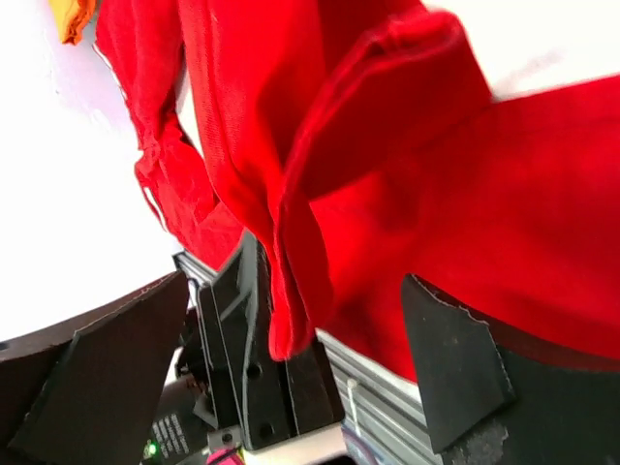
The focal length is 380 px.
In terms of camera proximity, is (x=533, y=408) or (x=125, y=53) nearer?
(x=533, y=408)

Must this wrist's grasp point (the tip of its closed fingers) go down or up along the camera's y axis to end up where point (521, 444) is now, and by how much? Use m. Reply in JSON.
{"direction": "down", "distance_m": 0.022}

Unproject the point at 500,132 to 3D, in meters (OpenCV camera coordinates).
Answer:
(0.080, -0.045, 0.159)

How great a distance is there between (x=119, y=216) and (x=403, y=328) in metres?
0.80

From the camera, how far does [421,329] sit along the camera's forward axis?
0.402 feet

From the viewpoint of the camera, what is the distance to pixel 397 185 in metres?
0.22

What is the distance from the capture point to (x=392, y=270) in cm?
24.5

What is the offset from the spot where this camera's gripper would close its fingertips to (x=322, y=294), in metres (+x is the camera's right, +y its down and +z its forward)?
(0.012, 0.009, 0.023)

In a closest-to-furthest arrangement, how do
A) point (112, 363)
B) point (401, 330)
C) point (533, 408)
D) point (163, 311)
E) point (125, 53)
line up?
point (533, 408) → point (112, 363) → point (163, 311) → point (401, 330) → point (125, 53)

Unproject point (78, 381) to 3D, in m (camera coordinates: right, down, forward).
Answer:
(-0.047, 0.029, 0.076)

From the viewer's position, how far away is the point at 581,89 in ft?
0.43

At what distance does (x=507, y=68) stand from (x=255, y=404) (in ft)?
0.65

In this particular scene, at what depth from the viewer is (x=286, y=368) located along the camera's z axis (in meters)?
0.21

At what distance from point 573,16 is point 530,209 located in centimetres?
7.1

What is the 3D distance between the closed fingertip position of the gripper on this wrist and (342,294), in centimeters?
16.4

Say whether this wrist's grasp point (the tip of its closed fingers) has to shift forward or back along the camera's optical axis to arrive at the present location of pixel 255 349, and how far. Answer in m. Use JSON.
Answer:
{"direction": "forward", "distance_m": 0.054}

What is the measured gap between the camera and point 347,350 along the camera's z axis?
0.35 metres

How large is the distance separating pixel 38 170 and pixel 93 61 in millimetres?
255

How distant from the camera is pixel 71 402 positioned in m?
0.07

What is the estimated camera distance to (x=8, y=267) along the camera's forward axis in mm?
764

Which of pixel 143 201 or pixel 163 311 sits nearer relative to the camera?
pixel 163 311

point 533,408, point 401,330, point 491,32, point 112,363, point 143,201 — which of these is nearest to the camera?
point 533,408

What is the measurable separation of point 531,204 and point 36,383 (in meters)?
0.17

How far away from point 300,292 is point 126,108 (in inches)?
33.29

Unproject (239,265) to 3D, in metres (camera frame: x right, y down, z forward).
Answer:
(-0.042, 0.016, 0.224)

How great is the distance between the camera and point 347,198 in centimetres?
26.0

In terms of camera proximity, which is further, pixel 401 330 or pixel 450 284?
pixel 401 330
